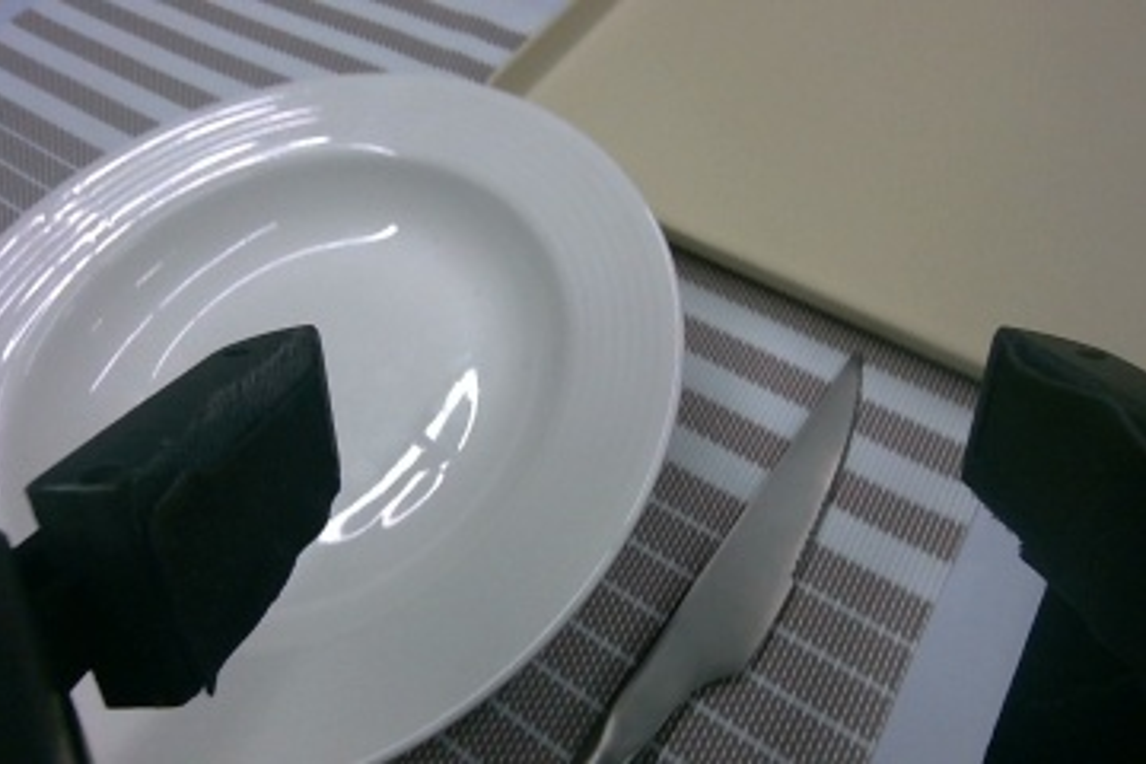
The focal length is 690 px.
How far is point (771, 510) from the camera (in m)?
0.184
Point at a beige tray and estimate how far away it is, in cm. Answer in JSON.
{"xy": [969, 167], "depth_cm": 23.6}
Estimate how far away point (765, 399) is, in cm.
20.2
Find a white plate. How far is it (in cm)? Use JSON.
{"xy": [393, 211], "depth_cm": 22.6}
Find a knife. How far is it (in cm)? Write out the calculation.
Location: (711, 641)
Edge pixels: (715, 557), (781, 602)
Size in pixels = sqrt((781 - 715)^2 + (602 - 557)^2) = 80 px
Physical size: about 1.9 cm
Distance from the camera = focal length * physical size / size in pixels = 690 * 1.9 / 80 = 16.4 cm
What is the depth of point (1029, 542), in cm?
8.2
